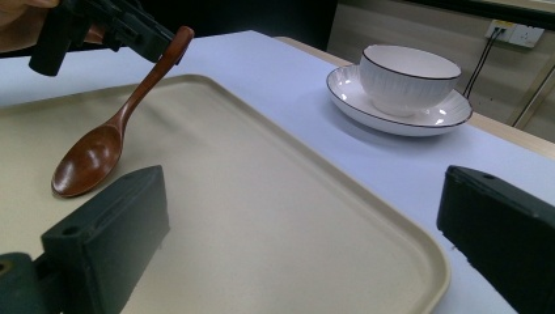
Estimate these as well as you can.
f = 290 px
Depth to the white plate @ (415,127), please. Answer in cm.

30.0 cm

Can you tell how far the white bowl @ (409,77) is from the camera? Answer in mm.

297 mm

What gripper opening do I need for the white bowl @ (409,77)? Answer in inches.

3.9 in

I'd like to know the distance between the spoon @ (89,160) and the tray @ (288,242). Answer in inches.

6.9 in

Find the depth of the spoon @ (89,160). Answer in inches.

9.1 in

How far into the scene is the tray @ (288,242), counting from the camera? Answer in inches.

8.0 in

